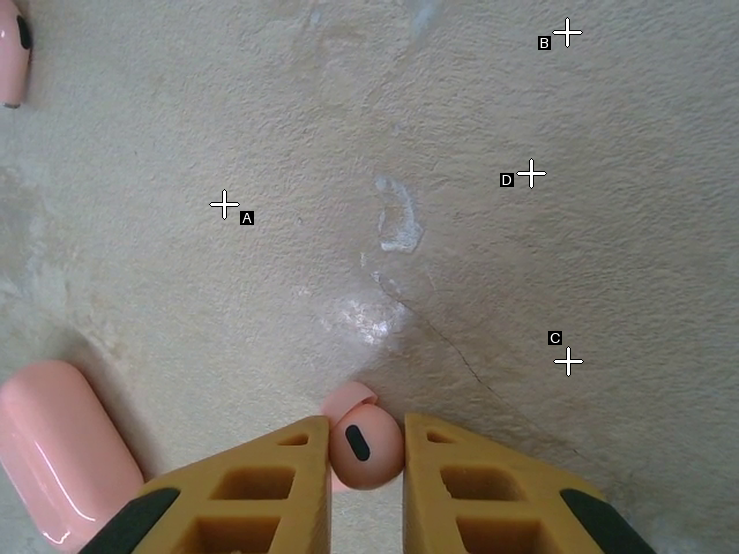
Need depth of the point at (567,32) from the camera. 6.7 cm
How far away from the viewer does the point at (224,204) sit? 10.6 cm
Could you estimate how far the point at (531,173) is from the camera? 7.4 cm
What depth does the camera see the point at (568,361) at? 7.7 cm
